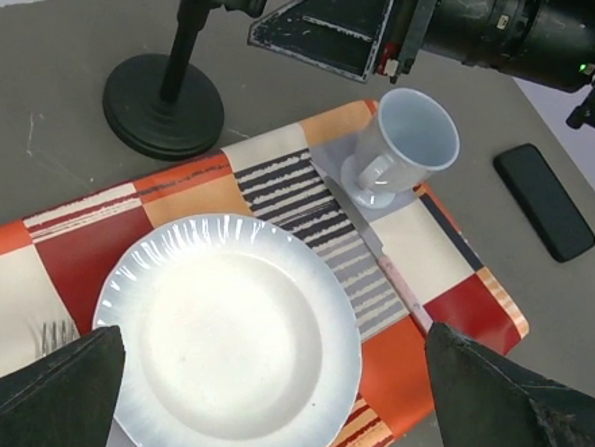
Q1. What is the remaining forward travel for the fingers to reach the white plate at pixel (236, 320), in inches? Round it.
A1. ~6 inches

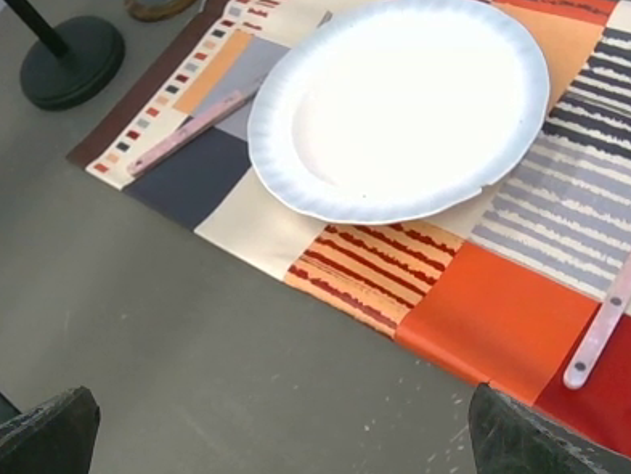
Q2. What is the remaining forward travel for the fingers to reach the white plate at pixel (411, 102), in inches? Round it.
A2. ~13 inches

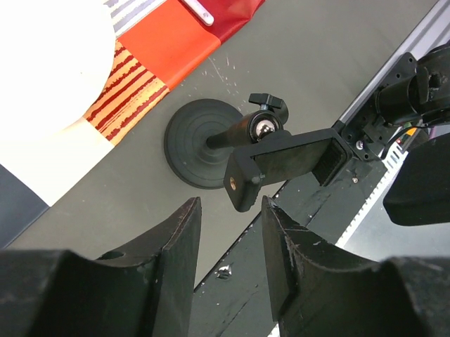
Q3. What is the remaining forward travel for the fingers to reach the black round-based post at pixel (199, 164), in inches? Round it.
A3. ~5 inches

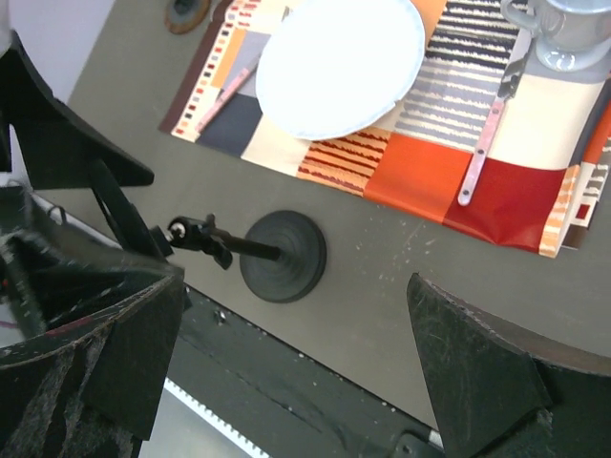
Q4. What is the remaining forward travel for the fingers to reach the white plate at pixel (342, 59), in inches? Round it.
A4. ~15 inches

